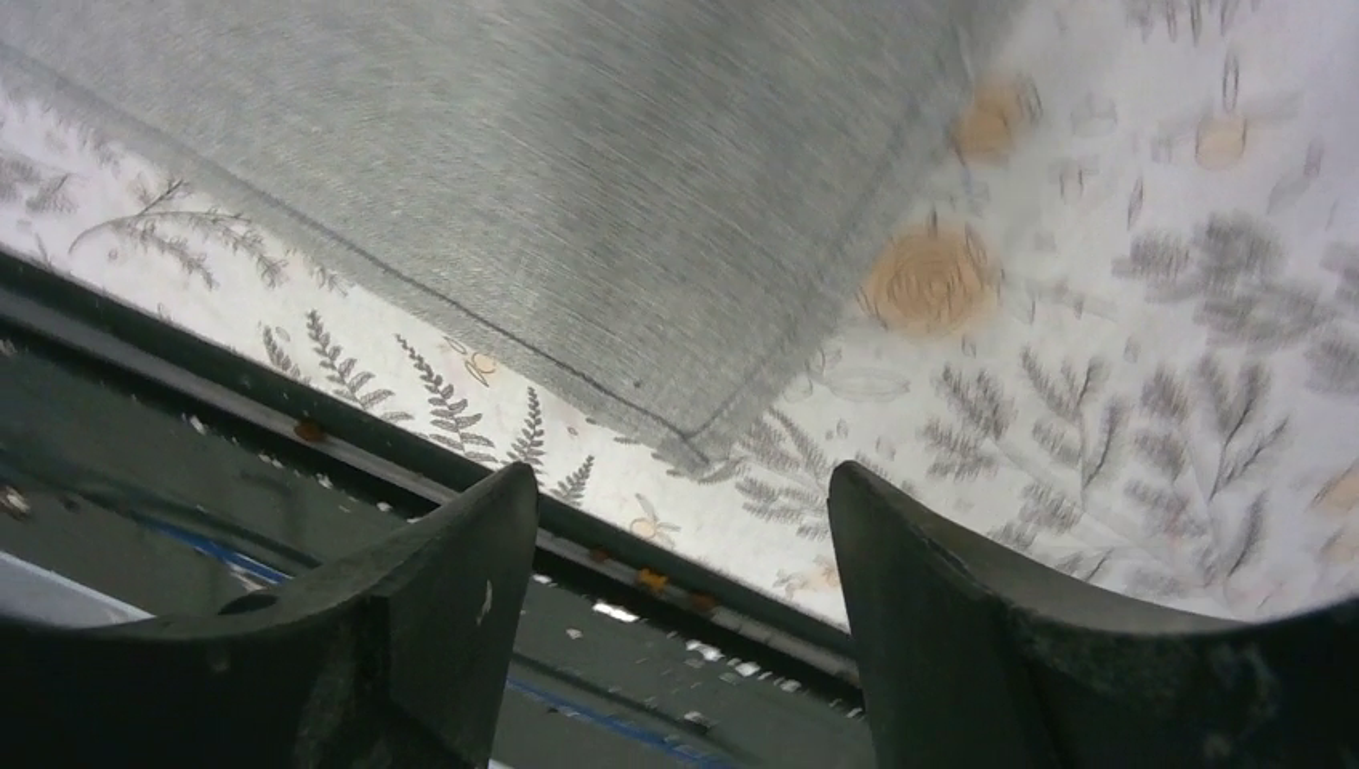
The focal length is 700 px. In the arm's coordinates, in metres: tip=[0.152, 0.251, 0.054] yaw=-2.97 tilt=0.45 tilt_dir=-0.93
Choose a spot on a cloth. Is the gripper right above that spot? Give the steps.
Cloth: pixel (606, 175)
Spot straight below the gripper: (722, 377)
Gap right in the image ≈ -0.029 m
Gap up in the image ≈ 0.054 m
Image right, in the arm's axes = (cos(yaw), sin(yaw)) = (cos(-2.97), sin(-2.97)) = (-0.985, -0.171)
Image up, in the arm's axes = (-sin(yaw), cos(yaw)) = (0.171, -0.985)
Move = gap right × image right + gap up × image up = -0.029 × (-0.985, -0.171) + 0.054 × (0.171, -0.985) = (0.038, -0.048) m
Goal = tip + move = (0.152, 0.251) + (0.038, -0.048) = (0.190, 0.203) m
Length of the move = √(0.038² + (-0.048)²) = 0.061 m
Lined up (within 0.02 m)? 0.061 ≥ 0.02, so no
